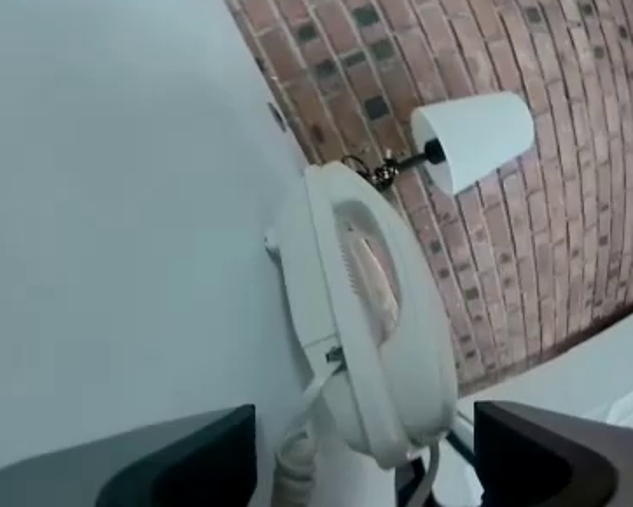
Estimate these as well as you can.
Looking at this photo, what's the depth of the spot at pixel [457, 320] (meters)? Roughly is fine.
0.68 meters

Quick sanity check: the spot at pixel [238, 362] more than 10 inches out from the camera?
nope

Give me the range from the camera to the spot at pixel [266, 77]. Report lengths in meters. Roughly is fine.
0.48 meters

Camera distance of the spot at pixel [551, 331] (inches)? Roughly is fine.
26 inches

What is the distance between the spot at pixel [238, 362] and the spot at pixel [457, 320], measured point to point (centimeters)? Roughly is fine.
71 centimeters

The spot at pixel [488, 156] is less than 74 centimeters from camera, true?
yep

